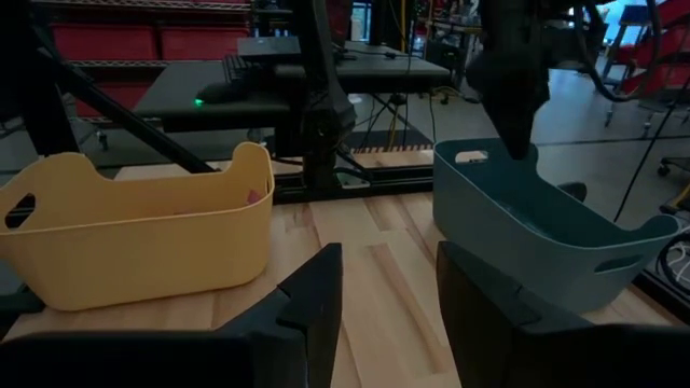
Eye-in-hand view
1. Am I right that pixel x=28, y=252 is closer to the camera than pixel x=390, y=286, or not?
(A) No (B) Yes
B
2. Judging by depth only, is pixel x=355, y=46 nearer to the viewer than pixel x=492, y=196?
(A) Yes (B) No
B
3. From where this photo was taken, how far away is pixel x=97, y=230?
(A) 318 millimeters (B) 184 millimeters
A
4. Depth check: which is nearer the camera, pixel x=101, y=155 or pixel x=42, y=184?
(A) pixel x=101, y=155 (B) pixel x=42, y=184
B
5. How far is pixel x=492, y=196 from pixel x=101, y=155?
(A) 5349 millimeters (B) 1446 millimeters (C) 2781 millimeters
C
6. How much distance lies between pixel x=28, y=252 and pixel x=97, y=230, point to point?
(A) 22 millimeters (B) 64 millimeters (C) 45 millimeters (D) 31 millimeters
B
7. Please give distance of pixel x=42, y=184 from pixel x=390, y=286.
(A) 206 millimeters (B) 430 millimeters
B
